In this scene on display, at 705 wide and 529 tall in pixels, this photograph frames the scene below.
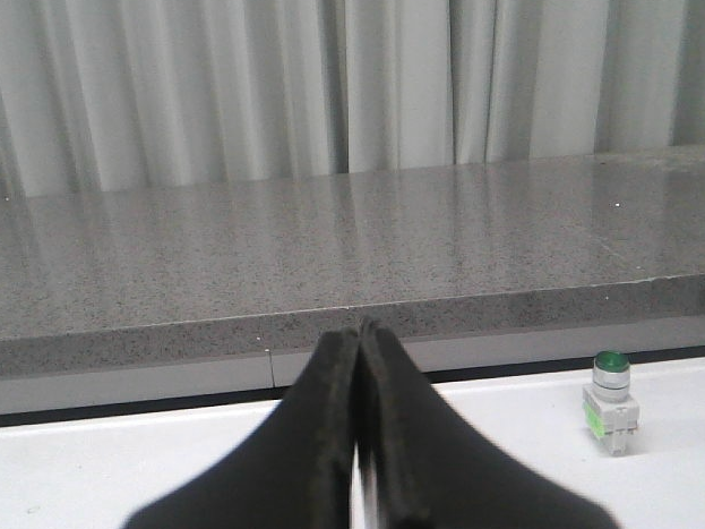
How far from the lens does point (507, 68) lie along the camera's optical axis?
3.520ft

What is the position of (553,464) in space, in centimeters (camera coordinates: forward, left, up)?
(45.7, -16.2, -16.1)

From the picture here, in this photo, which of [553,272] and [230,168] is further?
[230,168]

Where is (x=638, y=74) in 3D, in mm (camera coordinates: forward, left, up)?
(1141, -595, 395)

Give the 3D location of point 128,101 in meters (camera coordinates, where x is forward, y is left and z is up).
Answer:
(1.082, 0.438, 0.319)

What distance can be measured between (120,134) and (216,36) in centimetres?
27.0

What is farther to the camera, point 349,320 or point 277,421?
point 349,320

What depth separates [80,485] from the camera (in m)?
0.478

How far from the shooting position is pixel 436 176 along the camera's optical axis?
104.8 cm

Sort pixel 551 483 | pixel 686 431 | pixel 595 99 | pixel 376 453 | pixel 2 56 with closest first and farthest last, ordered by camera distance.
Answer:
pixel 551 483
pixel 376 453
pixel 686 431
pixel 2 56
pixel 595 99

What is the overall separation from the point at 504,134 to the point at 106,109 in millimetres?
786

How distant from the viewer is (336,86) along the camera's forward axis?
109.4cm

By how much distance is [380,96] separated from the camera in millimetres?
1106

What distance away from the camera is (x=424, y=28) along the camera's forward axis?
40.65 inches

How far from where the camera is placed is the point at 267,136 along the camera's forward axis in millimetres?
1107

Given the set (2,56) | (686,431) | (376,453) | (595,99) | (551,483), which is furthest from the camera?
(595,99)

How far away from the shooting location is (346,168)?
1157 mm

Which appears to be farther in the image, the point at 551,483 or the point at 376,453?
the point at 376,453

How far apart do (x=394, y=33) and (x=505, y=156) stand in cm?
33.9

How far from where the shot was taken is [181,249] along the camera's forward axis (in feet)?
2.416

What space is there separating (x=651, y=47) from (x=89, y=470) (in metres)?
1.209

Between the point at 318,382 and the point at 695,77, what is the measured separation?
1.310 metres

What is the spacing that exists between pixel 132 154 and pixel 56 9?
287mm
